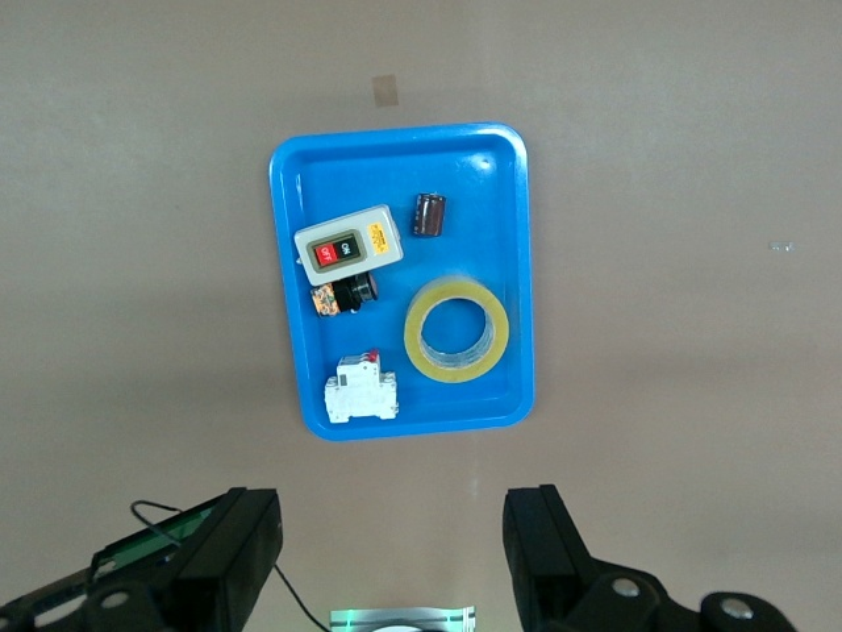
(1) The blue tray seen at (329, 177) vs the tape seen at (471, 362): which is smaller in real life? Return JSON.
Solution: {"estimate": "tape"}
(2) To get to the tape seen at (471, 362), must the blue tray seen at (329, 177) move right or left in the picture? Return JSON.
Solution: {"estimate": "right"}
(3) which way does the tape seen at (471, 362) move in the image to get to the blue tray seen at (329, 177), up or down? Return JSON.
Solution: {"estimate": "up"}
